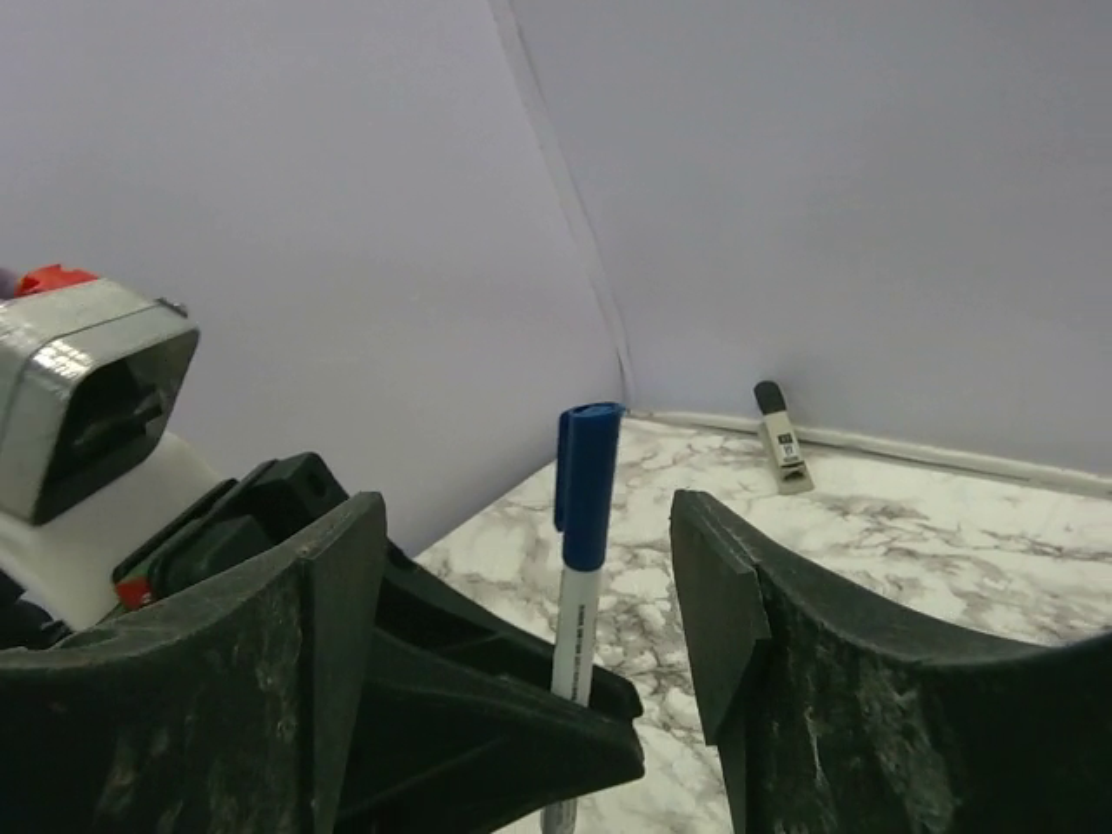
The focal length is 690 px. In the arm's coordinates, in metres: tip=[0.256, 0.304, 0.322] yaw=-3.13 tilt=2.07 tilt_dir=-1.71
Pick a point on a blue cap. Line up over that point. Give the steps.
Blue cap: at (588, 426)
Spot straight below the gripper: (606, 737)
Error right in the image ≈ 0.017 m (measured in the arm's xy plane; from this camera angle, the point appears left of the landing spot)
Error up in the image ≈ 0.008 m
Image right, in the arm's axes = (cos(yaw), sin(yaw)) = (cos(-3.13), sin(-3.13)) = (-1.000, -0.012)
Image up, in the arm's axes = (-sin(yaw), cos(yaw)) = (0.012, -1.000)
Move = error right · image right + error up · image up = 0.017 · (-1.000, -0.012) + 0.008 · (0.012, -1.000) = (-0.017, -0.008) m
New position = tip + move = (0.256, 0.304) + (-0.017, -0.008) = (0.239, 0.296) m
Length of the move = √((-0.017)² + (-0.008)²) = 0.019 m
Lined up before the move (within 0.02 m)? 0.019 < 0.02, so yes
